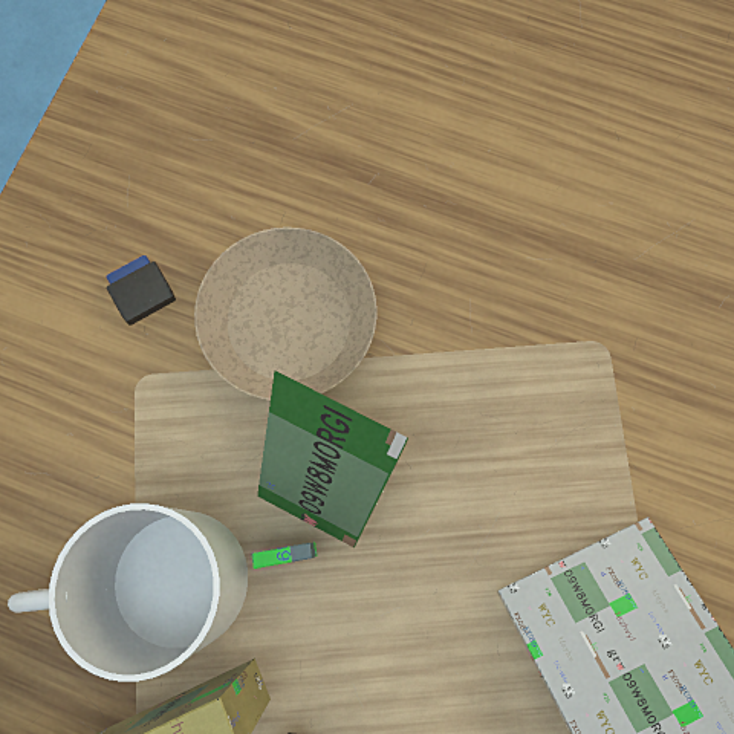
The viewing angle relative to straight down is 14 degrees.
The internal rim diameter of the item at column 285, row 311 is 11.8 cm.
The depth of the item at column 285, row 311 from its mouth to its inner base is 2.0 cm.
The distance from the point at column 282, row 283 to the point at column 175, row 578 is 20.7 cm.
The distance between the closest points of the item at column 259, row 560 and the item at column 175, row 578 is 1.1 cm.
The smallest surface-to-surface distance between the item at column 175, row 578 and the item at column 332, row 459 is 2.8 cm.
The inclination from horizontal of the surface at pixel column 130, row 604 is 0 degrees.
